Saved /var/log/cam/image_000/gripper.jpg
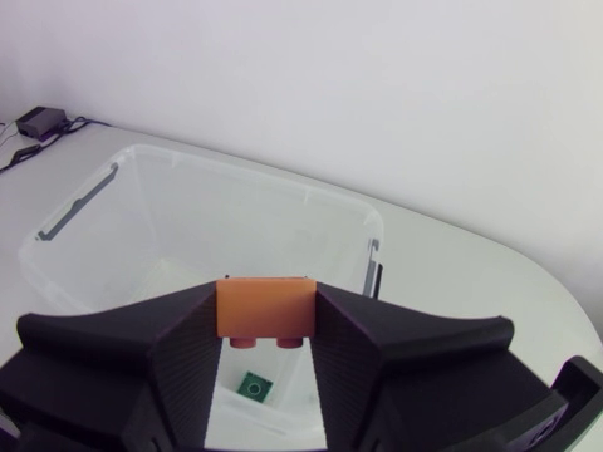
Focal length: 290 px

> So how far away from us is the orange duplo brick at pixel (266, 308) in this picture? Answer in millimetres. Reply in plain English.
90 mm from the camera.
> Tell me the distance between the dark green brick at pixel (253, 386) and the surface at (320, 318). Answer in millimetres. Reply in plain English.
I'd say 256 mm.
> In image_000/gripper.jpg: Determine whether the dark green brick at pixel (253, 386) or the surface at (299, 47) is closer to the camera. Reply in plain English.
I'd say the dark green brick at pixel (253, 386).
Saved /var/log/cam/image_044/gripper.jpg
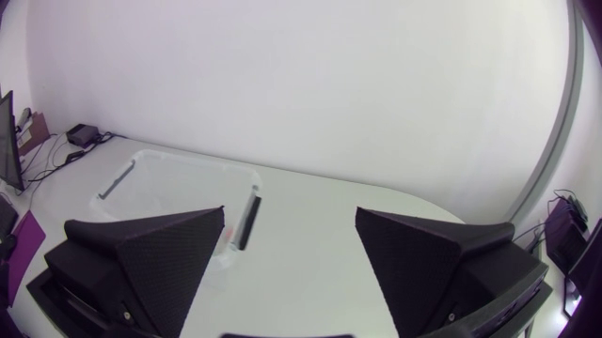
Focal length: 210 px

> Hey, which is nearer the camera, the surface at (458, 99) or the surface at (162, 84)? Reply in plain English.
The surface at (458, 99), it seems.
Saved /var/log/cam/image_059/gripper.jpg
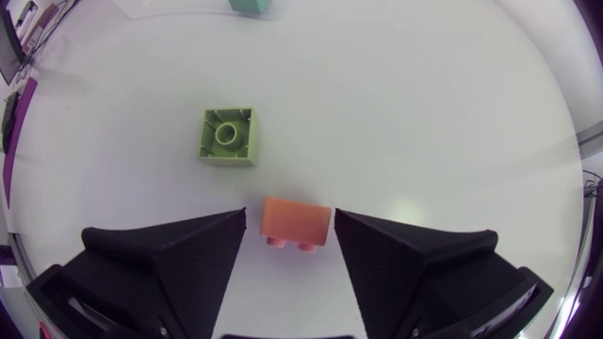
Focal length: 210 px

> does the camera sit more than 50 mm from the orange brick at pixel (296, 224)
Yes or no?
Yes.
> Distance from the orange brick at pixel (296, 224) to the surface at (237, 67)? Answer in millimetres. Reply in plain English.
Estimated: 124 mm.
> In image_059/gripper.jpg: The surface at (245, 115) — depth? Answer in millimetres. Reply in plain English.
It's roughly 122 mm from the lens.
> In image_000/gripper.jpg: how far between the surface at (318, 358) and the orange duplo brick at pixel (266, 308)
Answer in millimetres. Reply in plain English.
My estimate is 24 mm.
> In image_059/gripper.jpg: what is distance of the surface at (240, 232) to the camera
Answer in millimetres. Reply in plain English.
That's 111 mm.
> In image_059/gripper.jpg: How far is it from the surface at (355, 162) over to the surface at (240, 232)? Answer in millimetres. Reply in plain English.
Approximately 82 mm.
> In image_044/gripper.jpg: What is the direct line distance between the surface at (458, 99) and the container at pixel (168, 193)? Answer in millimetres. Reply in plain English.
Close to 783 mm.
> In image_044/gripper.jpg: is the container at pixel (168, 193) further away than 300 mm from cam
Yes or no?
Yes.
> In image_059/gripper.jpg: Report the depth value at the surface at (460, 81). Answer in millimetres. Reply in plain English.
Around 150 mm.
